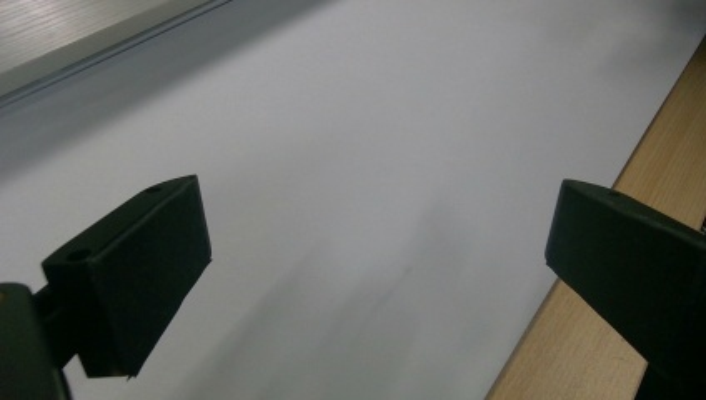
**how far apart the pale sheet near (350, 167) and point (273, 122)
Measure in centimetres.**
4.6 centimetres.

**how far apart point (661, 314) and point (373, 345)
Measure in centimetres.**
8.1 centimetres.

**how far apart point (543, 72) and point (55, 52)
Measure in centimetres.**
25.8 centimetres.

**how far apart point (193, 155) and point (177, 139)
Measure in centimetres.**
1.4 centimetres.

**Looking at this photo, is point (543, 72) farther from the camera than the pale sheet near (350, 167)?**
Yes.

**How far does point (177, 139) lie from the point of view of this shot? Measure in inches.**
6.6 inches.

